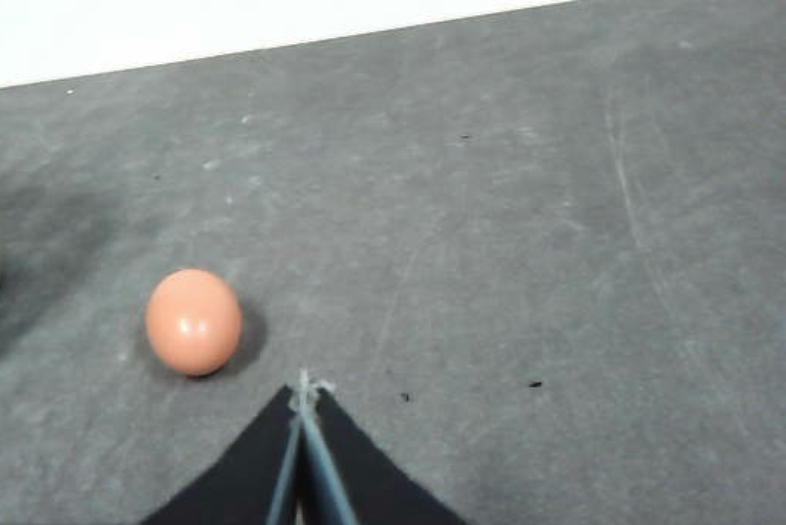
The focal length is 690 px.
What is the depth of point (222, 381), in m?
0.31
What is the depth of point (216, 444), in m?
0.28
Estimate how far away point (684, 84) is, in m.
0.48
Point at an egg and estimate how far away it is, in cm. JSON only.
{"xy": [193, 323], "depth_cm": 29.6}
